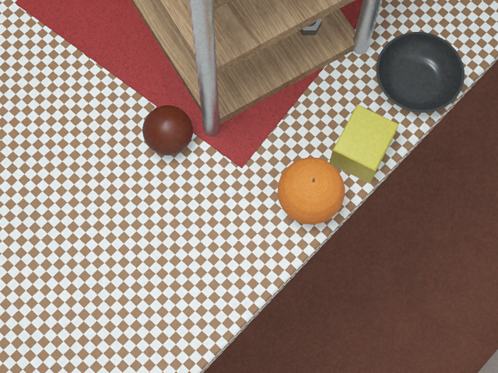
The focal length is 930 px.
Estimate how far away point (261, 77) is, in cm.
108.1
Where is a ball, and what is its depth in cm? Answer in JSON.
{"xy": [167, 130], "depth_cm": 101.9}
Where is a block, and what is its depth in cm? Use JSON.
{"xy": [363, 143], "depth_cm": 102.6}
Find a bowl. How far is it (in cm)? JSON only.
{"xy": [420, 71], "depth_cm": 110.1}
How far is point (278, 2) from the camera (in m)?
0.957
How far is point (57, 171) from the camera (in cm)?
106.4
